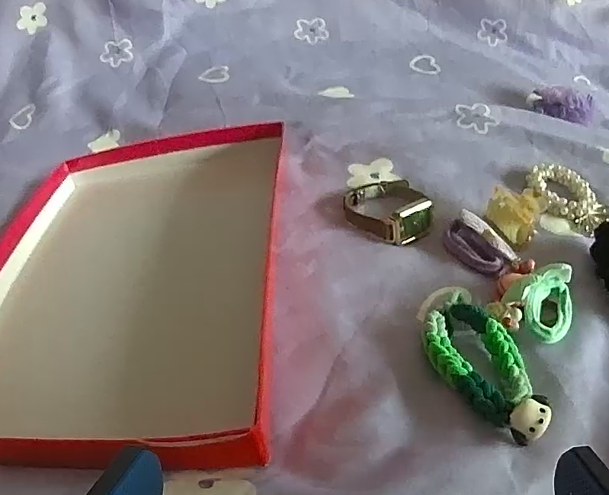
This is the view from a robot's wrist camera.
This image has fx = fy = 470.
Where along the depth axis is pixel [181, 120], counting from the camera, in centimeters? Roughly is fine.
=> 46 centimeters.
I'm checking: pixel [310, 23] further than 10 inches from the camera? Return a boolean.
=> True
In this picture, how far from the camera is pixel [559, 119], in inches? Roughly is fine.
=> 17 inches.
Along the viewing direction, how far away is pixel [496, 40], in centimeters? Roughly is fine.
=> 57 centimeters.
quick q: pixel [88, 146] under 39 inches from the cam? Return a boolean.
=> True
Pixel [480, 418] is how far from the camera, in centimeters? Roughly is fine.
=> 18 centimeters.
